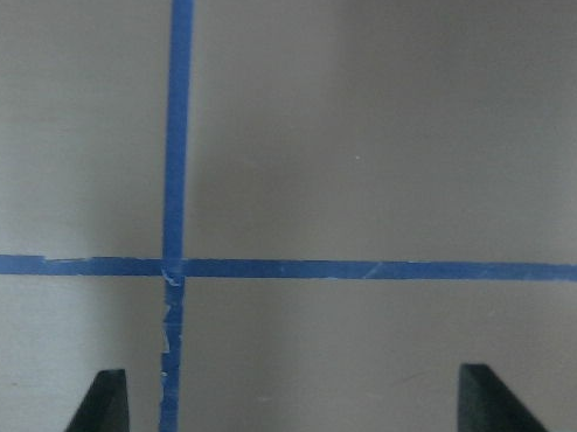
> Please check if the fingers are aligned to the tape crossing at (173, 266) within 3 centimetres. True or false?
false
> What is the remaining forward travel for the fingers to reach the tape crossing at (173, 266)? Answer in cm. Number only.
11.5
